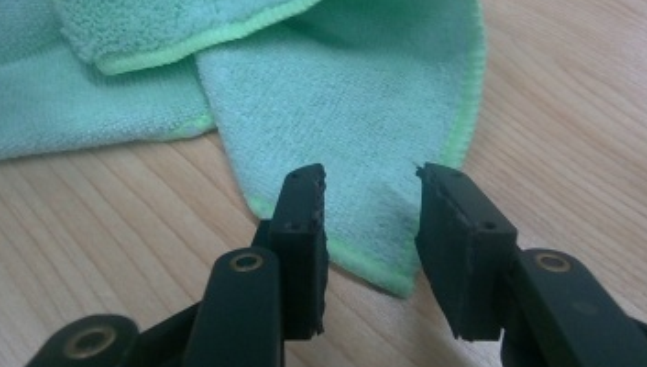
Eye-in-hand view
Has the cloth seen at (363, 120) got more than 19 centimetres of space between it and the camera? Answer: no
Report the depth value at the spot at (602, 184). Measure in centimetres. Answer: 11.9 centimetres
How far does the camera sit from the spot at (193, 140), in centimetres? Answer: 14.5 centimetres
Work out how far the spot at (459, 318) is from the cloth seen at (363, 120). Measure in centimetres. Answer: 6.6 centimetres
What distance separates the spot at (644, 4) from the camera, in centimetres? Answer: 14.4 centimetres
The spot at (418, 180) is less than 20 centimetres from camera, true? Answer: yes
